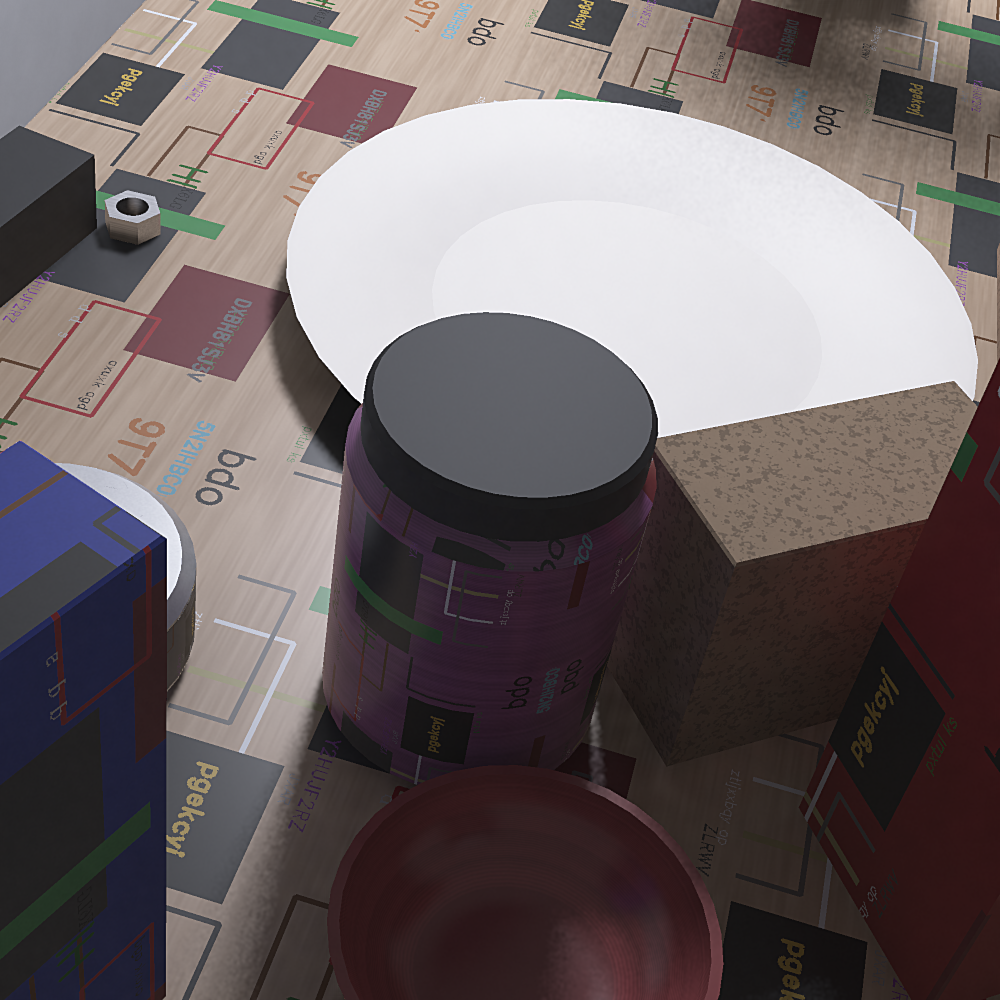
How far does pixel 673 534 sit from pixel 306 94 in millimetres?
359

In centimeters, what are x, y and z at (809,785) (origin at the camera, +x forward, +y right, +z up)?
(47.5, 8.9, -8.2)

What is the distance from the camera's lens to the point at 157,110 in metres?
0.70

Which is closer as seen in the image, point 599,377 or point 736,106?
point 599,377

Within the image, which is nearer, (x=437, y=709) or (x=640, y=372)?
(x=437, y=709)

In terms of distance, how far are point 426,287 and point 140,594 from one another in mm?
347

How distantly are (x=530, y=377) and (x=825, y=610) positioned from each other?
0.363 ft

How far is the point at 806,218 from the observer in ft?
2.27

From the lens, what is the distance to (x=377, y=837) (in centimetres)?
42.7

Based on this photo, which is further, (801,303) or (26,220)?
(801,303)

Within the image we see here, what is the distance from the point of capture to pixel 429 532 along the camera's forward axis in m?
0.40

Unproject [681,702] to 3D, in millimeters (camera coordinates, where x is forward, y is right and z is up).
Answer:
(470, 52, -58)

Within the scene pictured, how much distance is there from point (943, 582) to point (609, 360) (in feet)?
0.34

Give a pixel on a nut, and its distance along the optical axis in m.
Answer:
(132, 217), 0.629 m

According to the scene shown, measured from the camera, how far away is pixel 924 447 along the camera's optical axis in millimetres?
474

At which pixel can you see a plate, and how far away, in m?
[628,257], 0.668 m

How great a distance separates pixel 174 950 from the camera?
0.42m

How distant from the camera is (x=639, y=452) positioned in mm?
409

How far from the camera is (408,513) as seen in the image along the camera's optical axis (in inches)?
15.95
